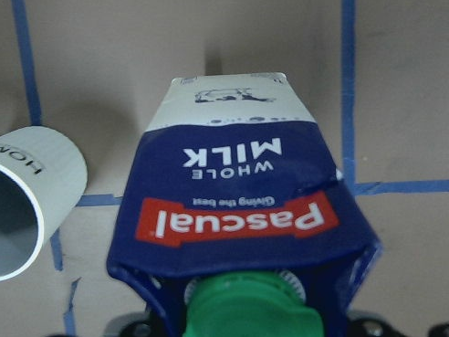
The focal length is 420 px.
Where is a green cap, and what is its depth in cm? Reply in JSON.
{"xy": [246, 312], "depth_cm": 10.6}
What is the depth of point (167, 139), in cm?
16.8
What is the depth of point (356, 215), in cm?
12.0
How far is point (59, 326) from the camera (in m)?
0.384
